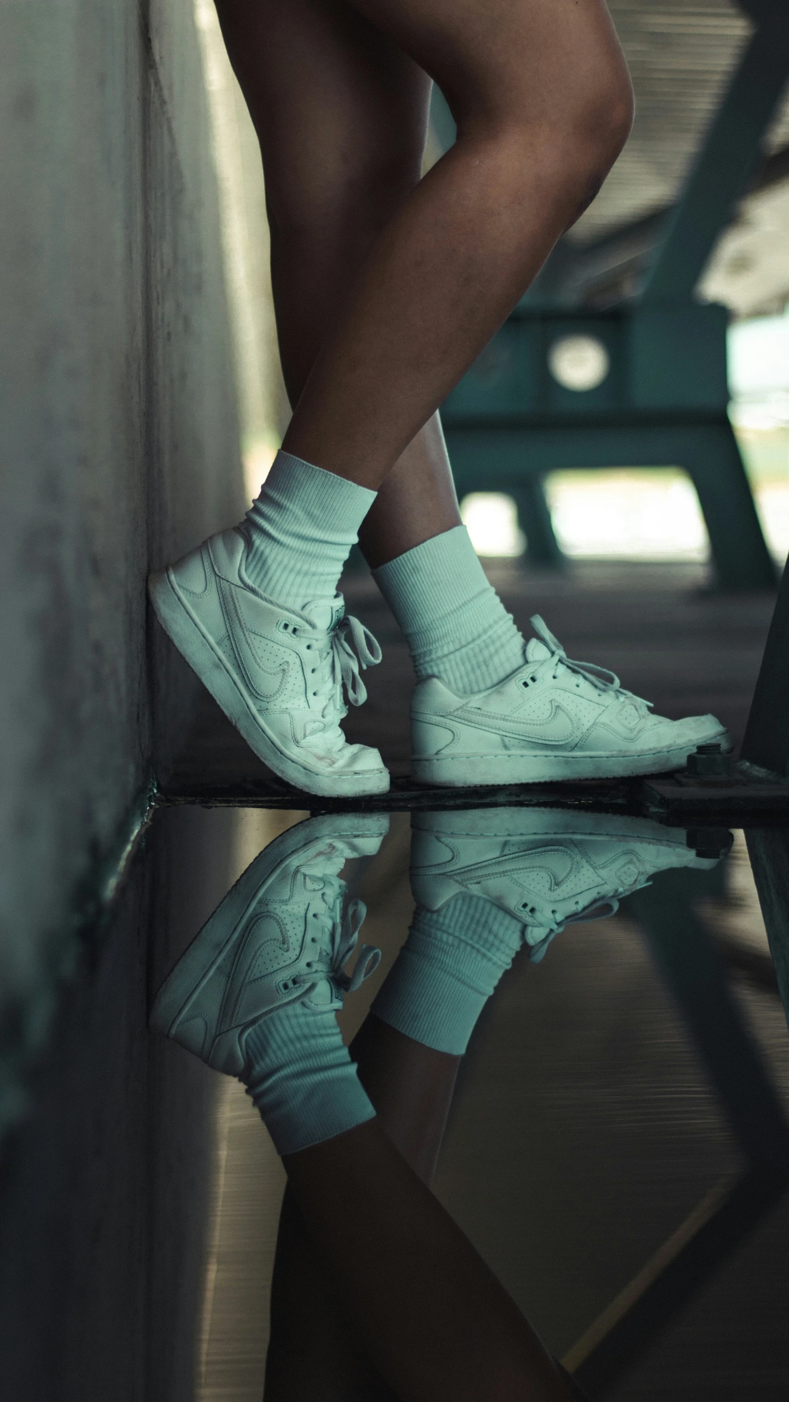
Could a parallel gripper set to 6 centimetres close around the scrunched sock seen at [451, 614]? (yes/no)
No
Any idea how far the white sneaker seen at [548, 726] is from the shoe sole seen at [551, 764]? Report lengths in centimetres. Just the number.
3
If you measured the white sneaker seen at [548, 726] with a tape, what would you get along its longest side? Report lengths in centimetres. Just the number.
26
